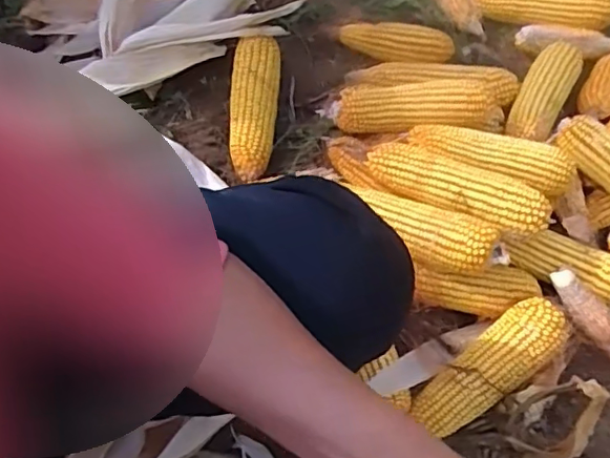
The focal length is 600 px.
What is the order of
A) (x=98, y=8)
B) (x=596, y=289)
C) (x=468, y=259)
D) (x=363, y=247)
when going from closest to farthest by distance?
(x=363, y=247) → (x=468, y=259) → (x=596, y=289) → (x=98, y=8)

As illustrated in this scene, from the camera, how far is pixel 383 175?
70.9 centimetres

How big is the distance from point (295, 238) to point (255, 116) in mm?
410

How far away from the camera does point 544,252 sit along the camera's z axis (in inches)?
29.13

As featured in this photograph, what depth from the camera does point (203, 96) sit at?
81.9 centimetres

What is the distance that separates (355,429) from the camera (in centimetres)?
32.0

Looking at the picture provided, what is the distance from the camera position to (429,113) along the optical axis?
0.76 meters

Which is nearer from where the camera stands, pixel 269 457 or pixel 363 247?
pixel 363 247

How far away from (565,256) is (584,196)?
0.352 ft

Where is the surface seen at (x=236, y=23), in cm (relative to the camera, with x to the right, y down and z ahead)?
(-9.0, -27.1, 79.1)

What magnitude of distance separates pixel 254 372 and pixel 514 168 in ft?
1.70

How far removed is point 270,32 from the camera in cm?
79.9

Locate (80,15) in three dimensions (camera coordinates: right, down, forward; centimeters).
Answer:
(-32.0, -30.5, 84.2)

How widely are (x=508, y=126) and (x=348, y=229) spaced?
1.654 feet

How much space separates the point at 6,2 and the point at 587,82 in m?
0.92

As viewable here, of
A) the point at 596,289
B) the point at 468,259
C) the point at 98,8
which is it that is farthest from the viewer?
the point at 98,8

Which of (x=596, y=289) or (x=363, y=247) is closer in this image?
(x=363, y=247)

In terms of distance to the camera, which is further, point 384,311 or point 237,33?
point 237,33

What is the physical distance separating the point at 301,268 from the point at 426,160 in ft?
1.16

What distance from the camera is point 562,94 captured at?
0.83 m

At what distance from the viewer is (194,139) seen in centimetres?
81.0

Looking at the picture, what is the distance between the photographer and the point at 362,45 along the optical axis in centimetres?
83.8

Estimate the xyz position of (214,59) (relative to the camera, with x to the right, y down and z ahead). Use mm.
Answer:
(-123, -231, 815)
